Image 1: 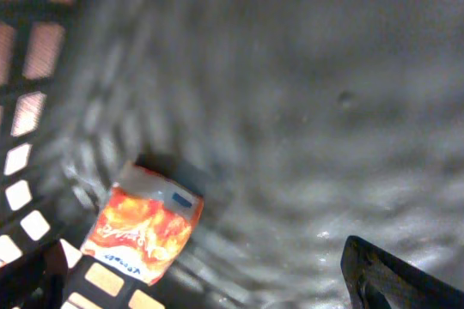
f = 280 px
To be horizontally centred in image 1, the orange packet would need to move right.
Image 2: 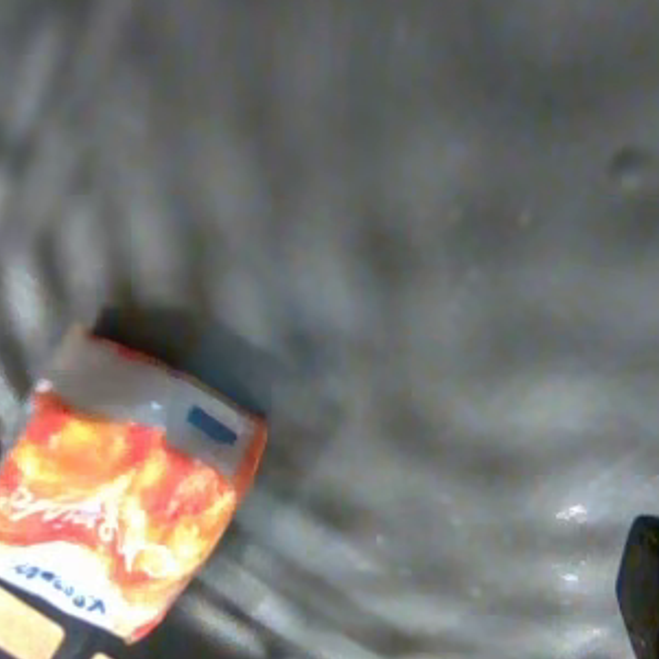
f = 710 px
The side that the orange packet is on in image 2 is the left.
